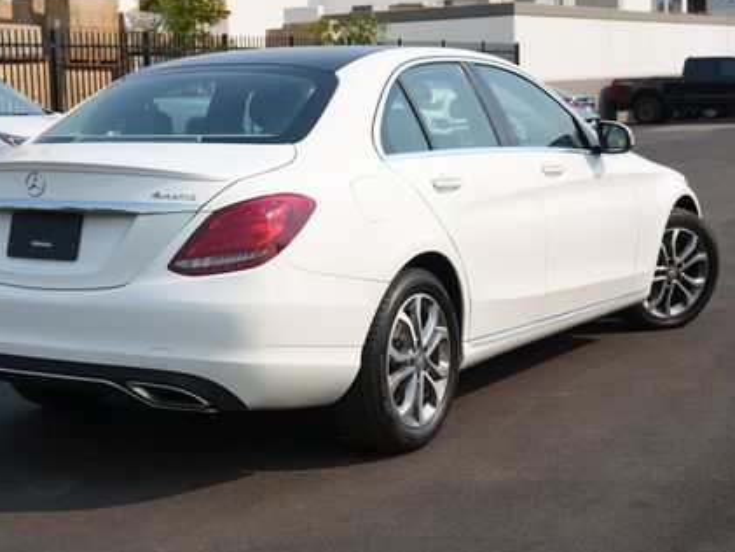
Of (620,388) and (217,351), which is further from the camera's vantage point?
(620,388)

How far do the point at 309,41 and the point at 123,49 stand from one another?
35.4 ft

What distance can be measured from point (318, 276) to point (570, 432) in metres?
1.50

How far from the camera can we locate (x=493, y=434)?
19.9 feet

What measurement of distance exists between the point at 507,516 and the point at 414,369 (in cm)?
97

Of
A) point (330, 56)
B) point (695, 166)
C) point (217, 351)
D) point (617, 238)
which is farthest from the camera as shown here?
point (695, 166)

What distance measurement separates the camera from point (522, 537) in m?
4.70

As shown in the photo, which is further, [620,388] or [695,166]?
[695,166]

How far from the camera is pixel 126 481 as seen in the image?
538 cm

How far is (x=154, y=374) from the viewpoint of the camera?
5028 millimetres

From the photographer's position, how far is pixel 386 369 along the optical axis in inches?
216

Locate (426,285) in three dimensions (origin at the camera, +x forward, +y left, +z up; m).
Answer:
(5.75, -0.24, -0.04)

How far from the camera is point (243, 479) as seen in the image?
17.8 ft

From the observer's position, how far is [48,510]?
501 cm

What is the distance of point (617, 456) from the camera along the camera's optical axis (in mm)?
5680

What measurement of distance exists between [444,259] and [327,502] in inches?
51.6

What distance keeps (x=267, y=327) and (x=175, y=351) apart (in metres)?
0.34

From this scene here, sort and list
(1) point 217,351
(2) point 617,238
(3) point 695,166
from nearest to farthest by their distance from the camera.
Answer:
(1) point 217,351 → (2) point 617,238 → (3) point 695,166

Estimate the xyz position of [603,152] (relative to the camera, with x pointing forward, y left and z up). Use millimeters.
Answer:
(7508, -1229, 643)

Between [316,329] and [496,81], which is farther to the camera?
[496,81]

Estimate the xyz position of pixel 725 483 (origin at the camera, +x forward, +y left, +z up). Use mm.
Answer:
(5306, -1315, -761)

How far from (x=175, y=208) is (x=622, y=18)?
4731cm

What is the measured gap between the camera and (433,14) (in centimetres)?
4469
